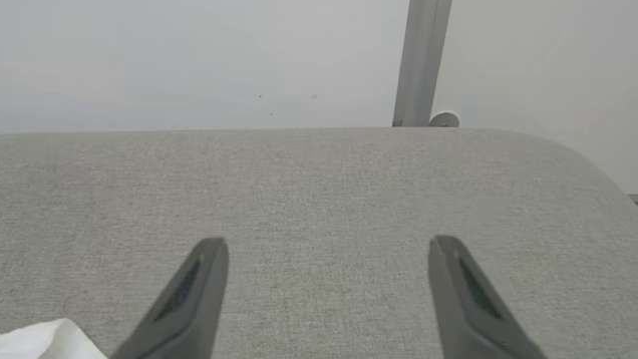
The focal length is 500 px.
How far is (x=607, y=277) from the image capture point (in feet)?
1.000

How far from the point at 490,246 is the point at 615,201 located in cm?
13.9

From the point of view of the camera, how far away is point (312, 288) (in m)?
0.278

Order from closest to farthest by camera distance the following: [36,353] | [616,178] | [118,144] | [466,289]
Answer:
1. [466,289]
2. [36,353]
3. [118,144]
4. [616,178]

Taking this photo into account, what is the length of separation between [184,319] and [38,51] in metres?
0.550

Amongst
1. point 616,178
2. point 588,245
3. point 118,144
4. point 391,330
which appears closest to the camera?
point 391,330

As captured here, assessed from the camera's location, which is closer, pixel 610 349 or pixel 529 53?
pixel 610 349

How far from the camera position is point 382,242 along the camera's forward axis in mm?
313

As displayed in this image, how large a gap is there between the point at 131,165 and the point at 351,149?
170 mm

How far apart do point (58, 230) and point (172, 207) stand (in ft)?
0.225

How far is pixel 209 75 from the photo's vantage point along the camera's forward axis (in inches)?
22.52

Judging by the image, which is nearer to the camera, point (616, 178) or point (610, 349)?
point (610, 349)

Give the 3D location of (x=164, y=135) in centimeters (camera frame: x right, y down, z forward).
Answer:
(-12.7, -3.6, 40.9)

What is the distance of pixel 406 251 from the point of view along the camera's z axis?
308 millimetres

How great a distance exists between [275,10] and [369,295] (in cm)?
36.6

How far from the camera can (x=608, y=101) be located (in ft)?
2.499

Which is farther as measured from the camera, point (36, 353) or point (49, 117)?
point (49, 117)

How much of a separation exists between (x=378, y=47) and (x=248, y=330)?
0.412 metres

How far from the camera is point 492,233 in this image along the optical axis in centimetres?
33.1

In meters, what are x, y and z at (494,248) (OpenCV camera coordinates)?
(0.112, 0.044, 0.317)

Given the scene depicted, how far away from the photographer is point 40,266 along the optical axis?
277 mm

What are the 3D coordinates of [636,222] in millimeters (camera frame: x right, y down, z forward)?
(233, 32, 362)

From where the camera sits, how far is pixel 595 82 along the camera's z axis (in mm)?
738
